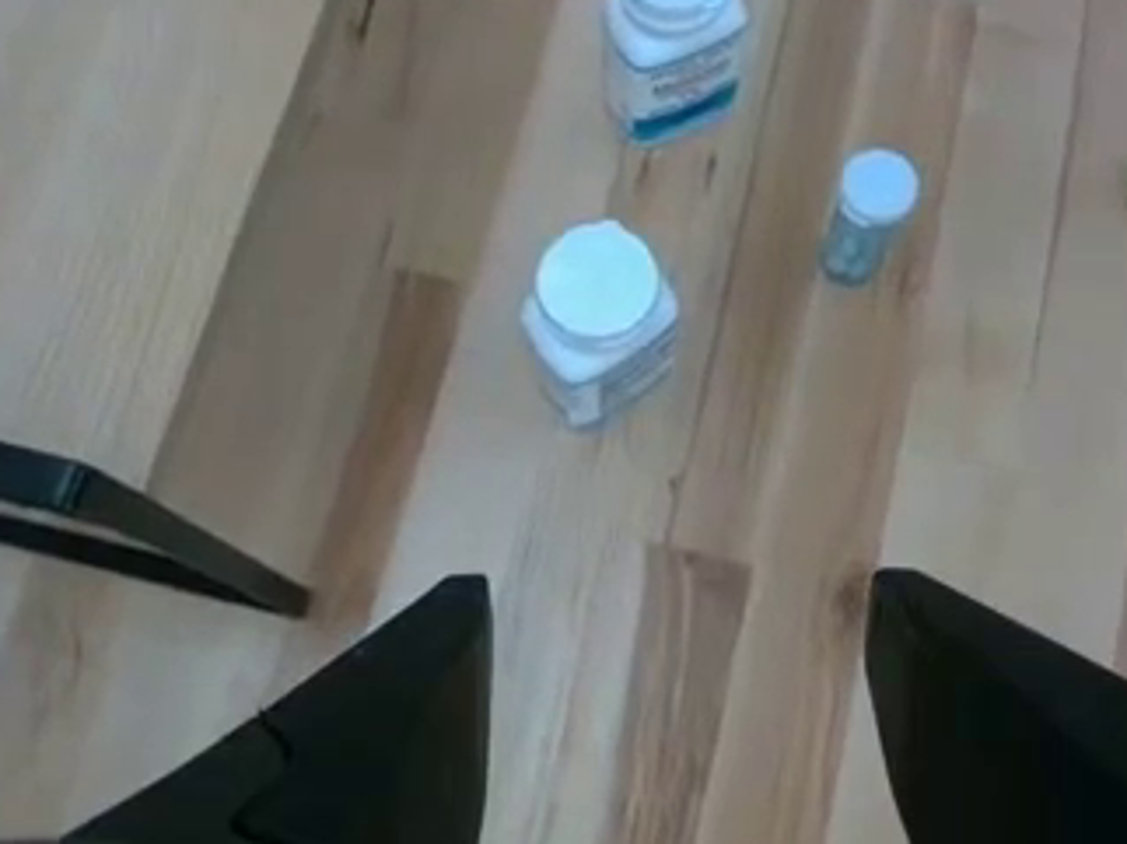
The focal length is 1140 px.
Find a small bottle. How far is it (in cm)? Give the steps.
Pixel: (677, 15)
Endpoints: (607, 29), (743, 29)
Size in pixels = 743 - 607 = 136 px
Real size ~ 5.0 cm
Distance = focal length * real size / size in pixels = 1140 * 5.0 / 136 = 41.9 cm
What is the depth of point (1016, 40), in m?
0.479
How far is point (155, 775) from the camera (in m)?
0.406
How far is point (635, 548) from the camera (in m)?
0.423
